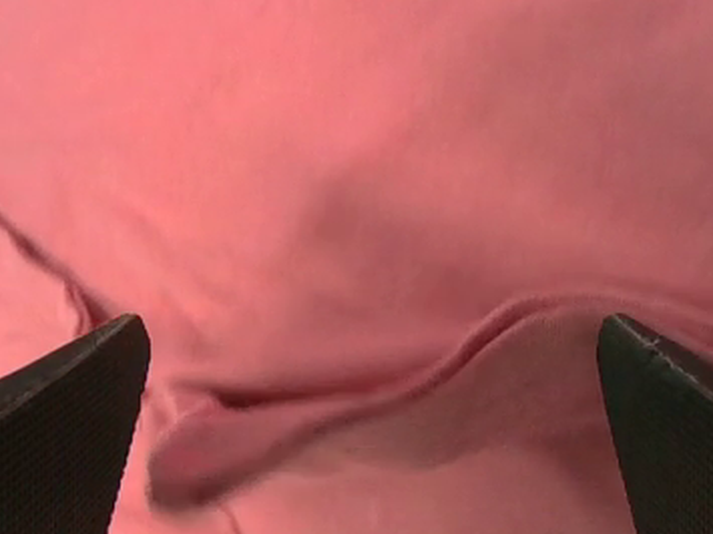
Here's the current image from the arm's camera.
Depth to the point at (149, 288), please.
The camera sees the point at (149, 288) at a depth of 23.5 cm.

Looking at this photo, is the point at (653, 390) farther from the camera than the point at (77, 219)?
No

Say the depth of the point at (481, 261).
The point at (481, 261) lies at roughly 18.3 cm from the camera.

How far is the point at (131, 472) from where the picture was taken?
The estimated depth of the point at (131, 472) from the camera is 24.3 cm.

Check which of the point at (699, 263) and the point at (43, 430) is farther from the camera.
In terms of distance to the camera, between the point at (699, 263) and the point at (43, 430) the larger belongs to the point at (699, 263).

